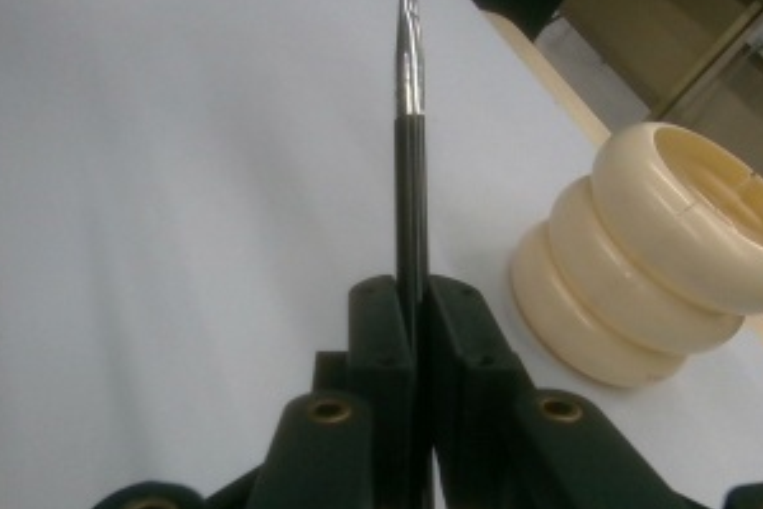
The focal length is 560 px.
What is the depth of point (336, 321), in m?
0.236
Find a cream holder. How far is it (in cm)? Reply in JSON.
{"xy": [667, 253], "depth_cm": 21.7}
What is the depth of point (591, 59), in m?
1.412
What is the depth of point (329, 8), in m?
0.404
